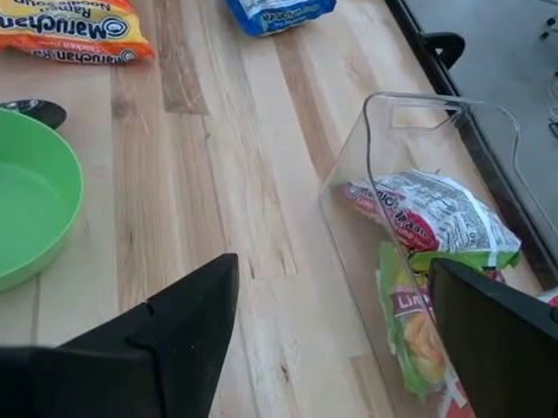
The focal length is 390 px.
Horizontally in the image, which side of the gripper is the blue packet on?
left

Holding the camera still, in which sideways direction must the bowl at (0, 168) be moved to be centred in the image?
right

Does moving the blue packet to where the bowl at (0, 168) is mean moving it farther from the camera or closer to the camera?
closer

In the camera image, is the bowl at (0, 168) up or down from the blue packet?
down

